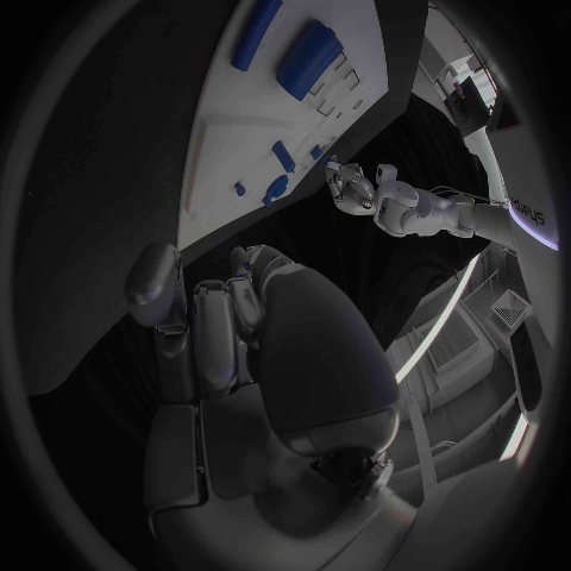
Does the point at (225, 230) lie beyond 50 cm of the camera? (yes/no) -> No.
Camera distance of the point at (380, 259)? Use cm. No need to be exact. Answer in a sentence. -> Looking through the camera, the point at (380, 259) is about 91 cm away.
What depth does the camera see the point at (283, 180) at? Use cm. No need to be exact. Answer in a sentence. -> Measured from the camera, the point at (283, 180) is 33 cm away.
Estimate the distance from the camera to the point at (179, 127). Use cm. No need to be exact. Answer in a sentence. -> The point at (179, 127) is at a depth of 10 cm.
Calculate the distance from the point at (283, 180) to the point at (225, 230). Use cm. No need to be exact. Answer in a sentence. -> The 3D distance between the point at (283, 180) and the point at (225, 230) comes to 17 cm.
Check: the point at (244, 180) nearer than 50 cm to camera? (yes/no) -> Yes.
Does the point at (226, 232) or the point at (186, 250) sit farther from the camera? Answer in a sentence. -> Of the point at (226, 232) and the point at (186, 250), the one sitting further away is the point at (226, 232).
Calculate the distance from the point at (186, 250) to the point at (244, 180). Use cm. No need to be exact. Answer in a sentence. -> The Euclidean distance from the point at (186, 250) to the point at (244, 180) measures 18 cm.
